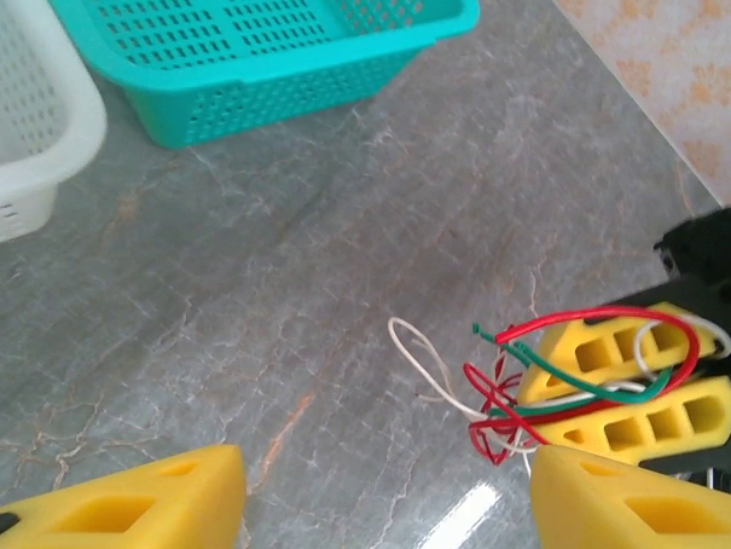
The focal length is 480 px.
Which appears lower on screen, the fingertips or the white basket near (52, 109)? The fingertips
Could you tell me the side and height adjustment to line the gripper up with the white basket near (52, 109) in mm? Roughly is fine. Left by 159 millimeters / up by 52 millimeters
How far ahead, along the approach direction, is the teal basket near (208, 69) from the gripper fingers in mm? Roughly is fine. 188 millimeters
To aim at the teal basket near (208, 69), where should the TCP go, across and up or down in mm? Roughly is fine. Left by 90 millimeters / up by 69 millimeters
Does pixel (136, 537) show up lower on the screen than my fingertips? Yes
